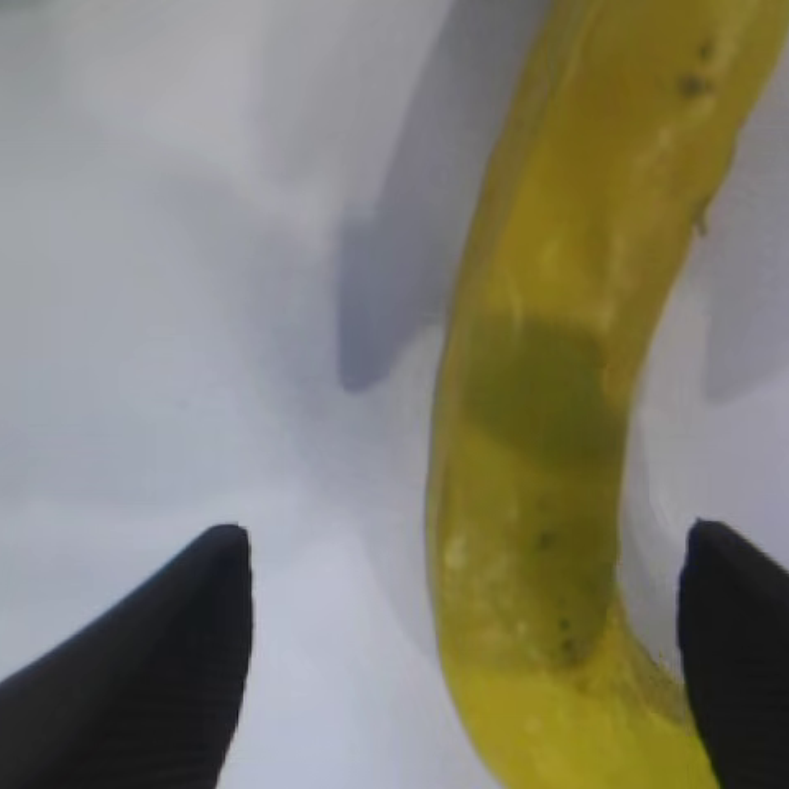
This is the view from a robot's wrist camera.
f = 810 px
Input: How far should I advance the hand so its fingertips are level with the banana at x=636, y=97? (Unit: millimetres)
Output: Estimated 12mm.
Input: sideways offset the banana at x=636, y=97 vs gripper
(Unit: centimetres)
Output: Close to 2.2cm to the right.
